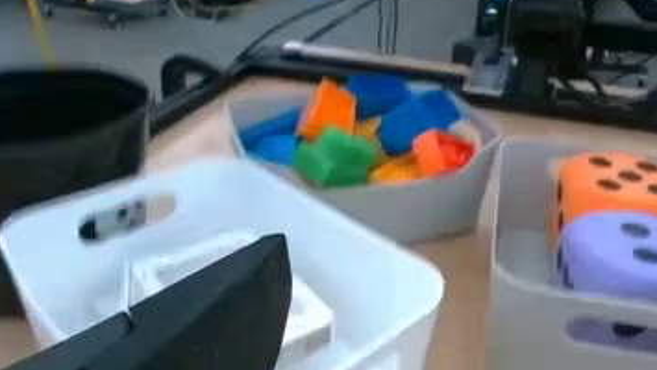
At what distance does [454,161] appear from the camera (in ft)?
1.439

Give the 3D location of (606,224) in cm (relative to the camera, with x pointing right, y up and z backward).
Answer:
(16.0, -2.4, -32.7)

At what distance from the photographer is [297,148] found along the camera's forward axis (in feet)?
1.424

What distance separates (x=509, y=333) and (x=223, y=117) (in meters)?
0.459

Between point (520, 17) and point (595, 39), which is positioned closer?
point (520, 17)

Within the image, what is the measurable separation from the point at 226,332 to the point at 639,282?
25.9cm

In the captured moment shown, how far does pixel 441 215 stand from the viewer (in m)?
0.445

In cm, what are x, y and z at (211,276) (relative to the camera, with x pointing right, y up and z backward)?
(-1.6, -1.3, -9.1)

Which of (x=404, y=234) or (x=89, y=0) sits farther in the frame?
(x=89, y=0)

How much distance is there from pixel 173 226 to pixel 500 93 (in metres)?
0.469

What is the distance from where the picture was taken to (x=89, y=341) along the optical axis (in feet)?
0.240

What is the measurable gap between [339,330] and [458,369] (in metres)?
0.072

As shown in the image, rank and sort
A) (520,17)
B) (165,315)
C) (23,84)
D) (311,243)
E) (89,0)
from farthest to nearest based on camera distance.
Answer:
(89,0) → (520,17) → (23,84) → (311,243) → (165,315)

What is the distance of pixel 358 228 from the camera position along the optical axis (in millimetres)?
326

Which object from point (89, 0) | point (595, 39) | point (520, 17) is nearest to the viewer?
point (520, 17)

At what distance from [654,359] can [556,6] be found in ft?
1.623

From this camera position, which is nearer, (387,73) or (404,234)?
(404,234)

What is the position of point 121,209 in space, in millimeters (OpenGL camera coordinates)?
(-117, -14, -372)

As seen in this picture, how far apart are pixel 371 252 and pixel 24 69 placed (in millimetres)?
285

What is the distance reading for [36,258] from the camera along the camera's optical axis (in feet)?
1.079

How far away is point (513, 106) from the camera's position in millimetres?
710

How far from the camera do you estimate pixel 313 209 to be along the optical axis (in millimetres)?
350

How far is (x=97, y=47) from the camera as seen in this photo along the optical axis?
3.832 m
